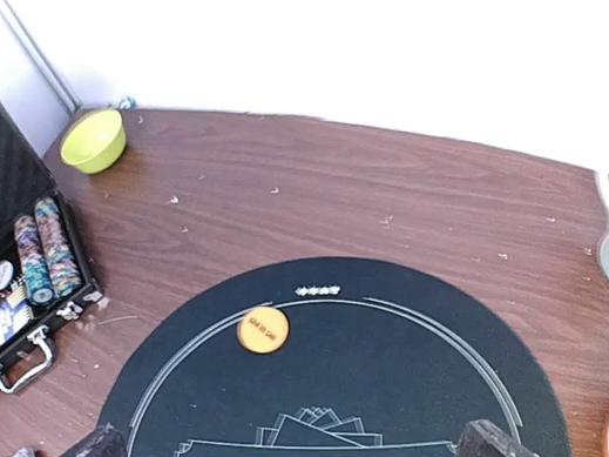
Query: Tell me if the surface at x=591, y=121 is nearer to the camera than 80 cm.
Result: Yes
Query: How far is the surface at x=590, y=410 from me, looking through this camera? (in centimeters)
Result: 29.2
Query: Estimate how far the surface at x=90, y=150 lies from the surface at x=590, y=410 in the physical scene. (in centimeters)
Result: 76.5
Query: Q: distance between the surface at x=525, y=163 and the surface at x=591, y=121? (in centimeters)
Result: 10.8
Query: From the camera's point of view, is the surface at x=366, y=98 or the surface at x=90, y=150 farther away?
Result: surface at x=90, y=150
